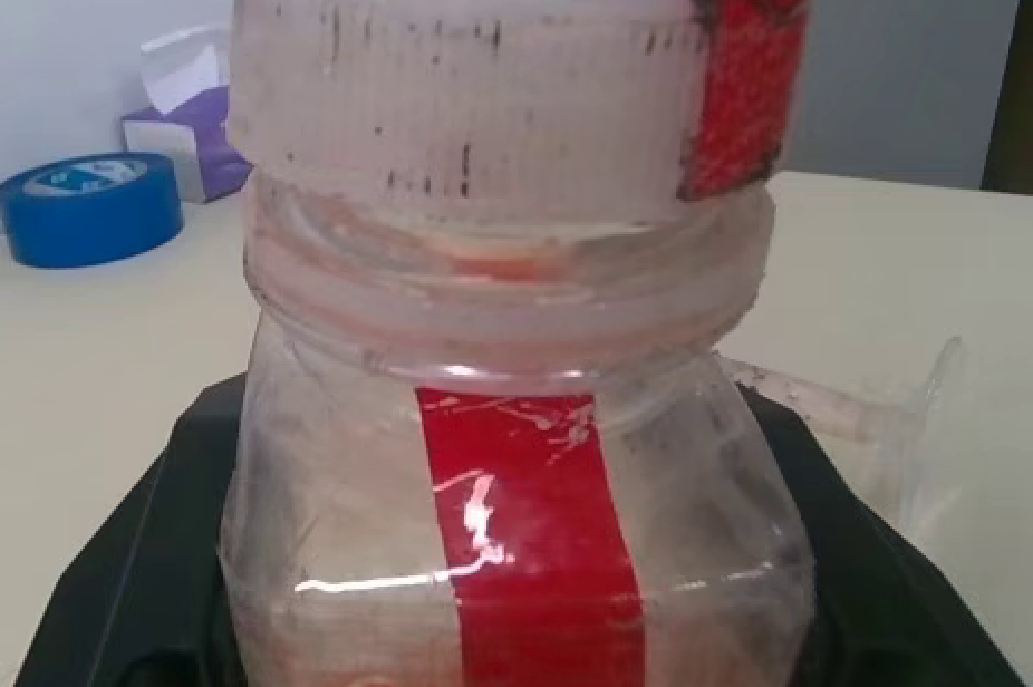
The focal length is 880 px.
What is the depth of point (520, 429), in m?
0.06
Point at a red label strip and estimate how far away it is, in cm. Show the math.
Position in the image: (541, 567)
Edge pixels: (461, 622), (638, 599)
Size in pixels = √((638 - 461)² + (622 - 599)²) = 178 px
True size ≈ 1.1 cm
Distance from the camera = focal length × true size / size in pixels = 880 × 1.1 / 178 = 5.4 cm
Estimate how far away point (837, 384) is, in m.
0.34
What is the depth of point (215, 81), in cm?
69.4
